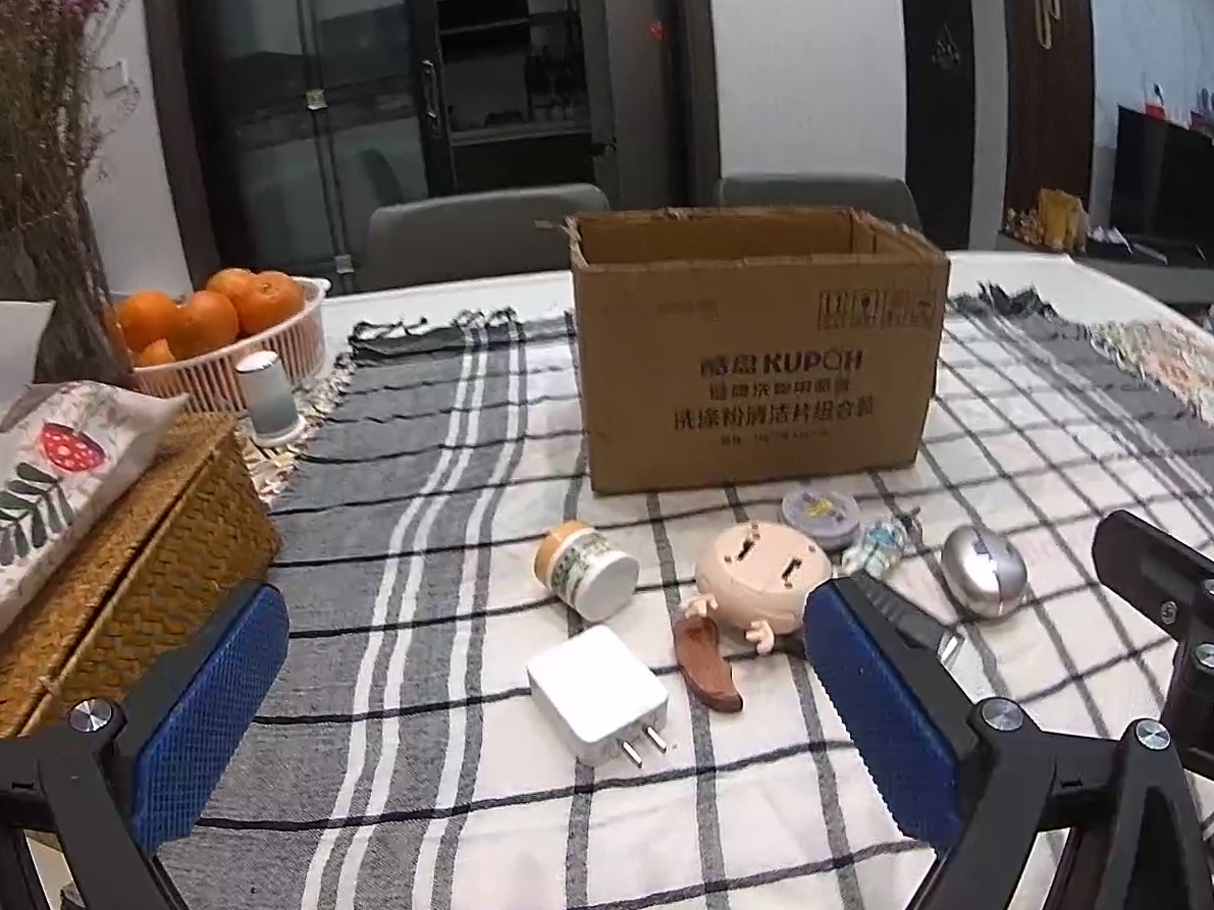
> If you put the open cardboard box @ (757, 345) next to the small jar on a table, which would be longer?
the open cardboard box
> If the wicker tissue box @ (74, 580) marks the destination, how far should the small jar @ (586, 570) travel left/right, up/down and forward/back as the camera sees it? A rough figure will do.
233 mm left / 1 mm down / 75 mm back
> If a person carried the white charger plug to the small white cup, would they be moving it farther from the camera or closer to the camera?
farther
